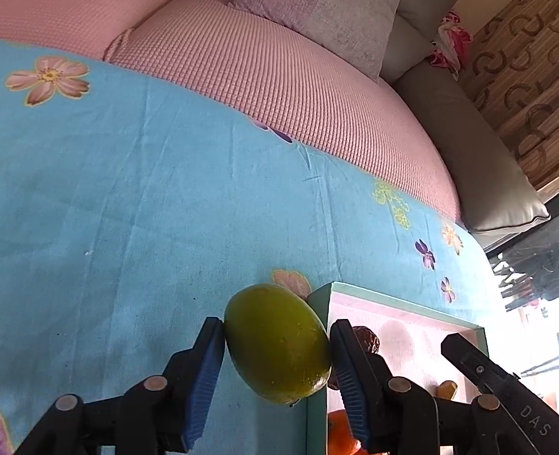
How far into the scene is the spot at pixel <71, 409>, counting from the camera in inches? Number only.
2.3
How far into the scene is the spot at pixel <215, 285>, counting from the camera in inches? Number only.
8.3
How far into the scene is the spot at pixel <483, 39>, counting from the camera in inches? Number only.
40.3
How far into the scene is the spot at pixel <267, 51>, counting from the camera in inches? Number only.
18.2
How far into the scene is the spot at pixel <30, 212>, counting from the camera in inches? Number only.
6.1
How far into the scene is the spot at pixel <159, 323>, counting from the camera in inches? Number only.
6.9
